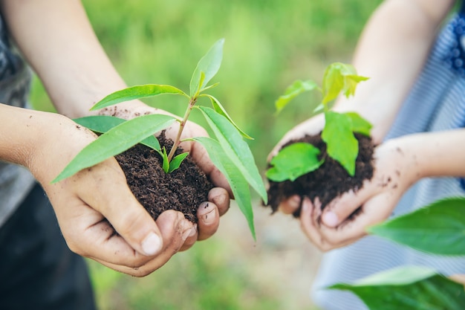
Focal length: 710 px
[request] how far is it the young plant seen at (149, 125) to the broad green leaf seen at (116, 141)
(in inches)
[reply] 1.3 inches
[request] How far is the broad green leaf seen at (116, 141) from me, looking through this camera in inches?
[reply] 19.6 inches
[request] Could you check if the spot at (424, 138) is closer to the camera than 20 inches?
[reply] no
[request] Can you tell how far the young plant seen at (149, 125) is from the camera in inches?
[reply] 20.5 inches
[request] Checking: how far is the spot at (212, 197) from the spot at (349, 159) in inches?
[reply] 6.1 inches
